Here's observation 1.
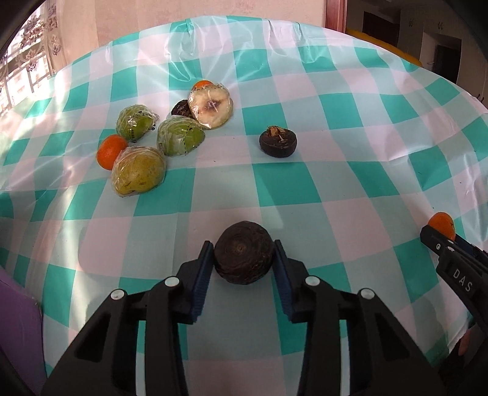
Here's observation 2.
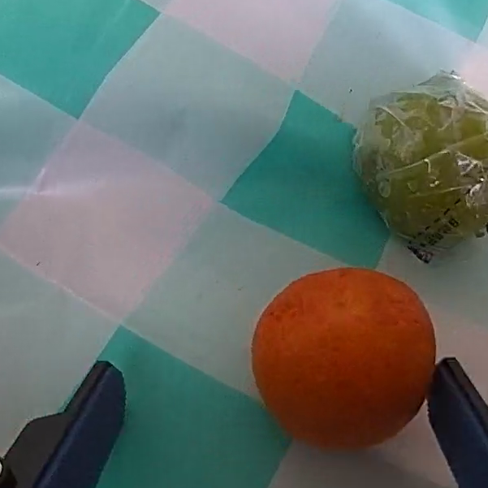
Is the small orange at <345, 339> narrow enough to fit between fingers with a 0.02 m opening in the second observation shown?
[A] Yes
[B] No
B
